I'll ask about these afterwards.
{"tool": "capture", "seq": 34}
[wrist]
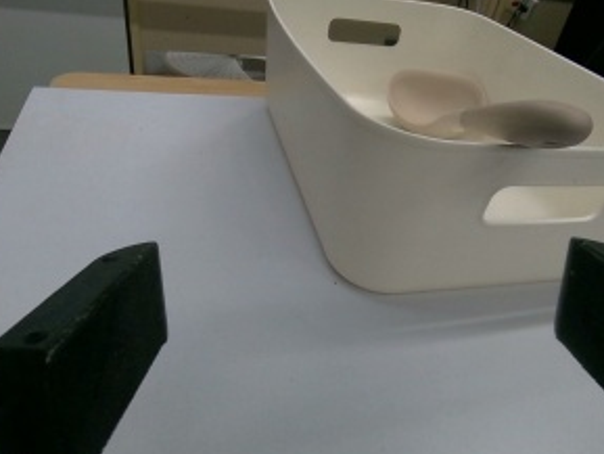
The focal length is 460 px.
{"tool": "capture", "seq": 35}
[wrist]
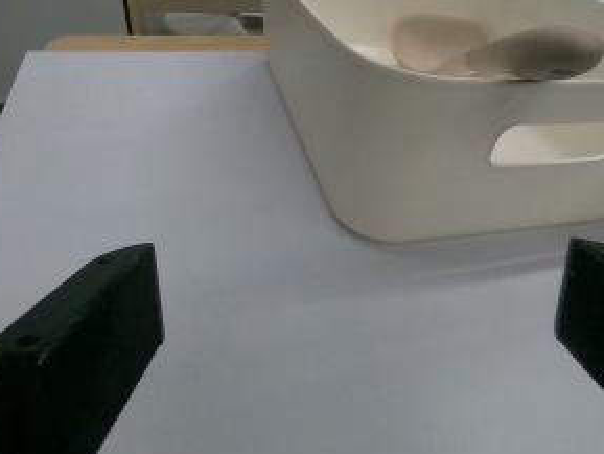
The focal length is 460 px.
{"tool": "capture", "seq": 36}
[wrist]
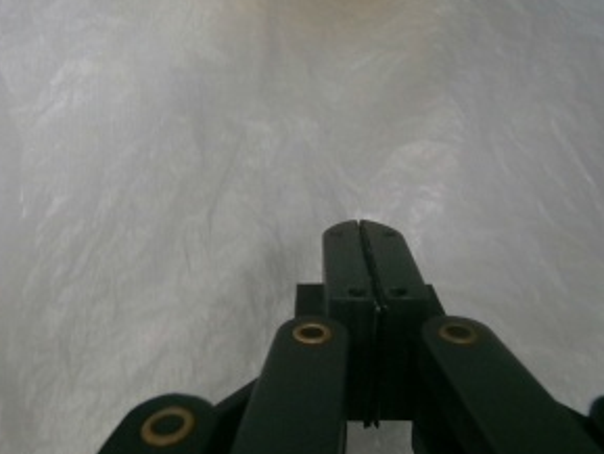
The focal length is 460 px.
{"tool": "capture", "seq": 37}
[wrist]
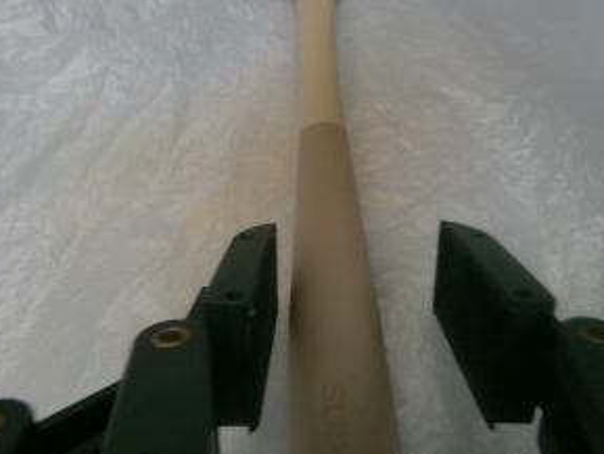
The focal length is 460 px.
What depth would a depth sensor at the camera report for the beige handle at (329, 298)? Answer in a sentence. Its depth is about 0.091 m.
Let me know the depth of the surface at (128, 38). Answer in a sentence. The surface at (128, 38) sits about 0.221 m away.
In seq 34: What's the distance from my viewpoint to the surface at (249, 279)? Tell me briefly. Approximately 0.236 m.
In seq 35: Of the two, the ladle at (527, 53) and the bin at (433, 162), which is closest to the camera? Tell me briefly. Should be the ladle.
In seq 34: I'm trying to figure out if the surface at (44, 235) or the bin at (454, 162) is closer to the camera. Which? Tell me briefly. The bin at (454, 162), it seems.
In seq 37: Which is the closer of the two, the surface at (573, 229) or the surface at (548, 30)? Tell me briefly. Looks like the surface at (573, 229).
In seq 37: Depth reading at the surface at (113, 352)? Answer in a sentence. I'd say 0.138 m.
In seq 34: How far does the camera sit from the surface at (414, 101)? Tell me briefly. Estimated at 0.402 m.
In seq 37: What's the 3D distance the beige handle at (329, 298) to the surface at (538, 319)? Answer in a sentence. I'd say 0.038 m.
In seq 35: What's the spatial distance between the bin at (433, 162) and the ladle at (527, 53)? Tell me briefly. Best guess: 0.055 m.
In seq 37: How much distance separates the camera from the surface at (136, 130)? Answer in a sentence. I'd estimate 0.189 m.
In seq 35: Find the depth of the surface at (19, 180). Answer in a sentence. The surface at (19, 180) sits about 0.252 m away.
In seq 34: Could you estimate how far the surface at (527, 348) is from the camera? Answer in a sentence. It's roughly 0.223 m from the lens.
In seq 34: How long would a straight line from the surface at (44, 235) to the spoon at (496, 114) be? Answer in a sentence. That's roughly 0.228 m.
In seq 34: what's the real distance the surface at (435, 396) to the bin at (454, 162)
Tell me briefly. Estimated: 0.100 m.
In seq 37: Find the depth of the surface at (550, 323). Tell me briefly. Depth: 0.069 m.
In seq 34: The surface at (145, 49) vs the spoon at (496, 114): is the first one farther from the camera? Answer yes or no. Yes
